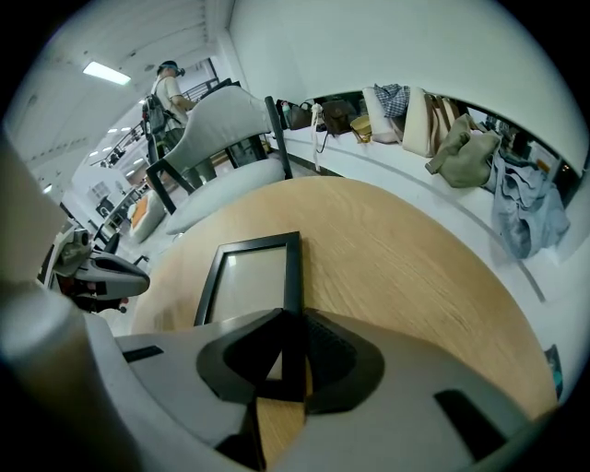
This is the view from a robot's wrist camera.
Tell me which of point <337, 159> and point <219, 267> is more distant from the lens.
Point <337, 159>.

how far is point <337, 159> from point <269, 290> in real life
Roughly 0.978 m.

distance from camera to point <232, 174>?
Roughly 0.462 m.

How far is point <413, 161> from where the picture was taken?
Roughly 0.411 m.

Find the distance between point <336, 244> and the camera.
Roughly 0.151 m.

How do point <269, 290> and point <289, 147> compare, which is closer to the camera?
Point <269, 290>.

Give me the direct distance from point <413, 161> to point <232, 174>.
Roughly 0.697 m.

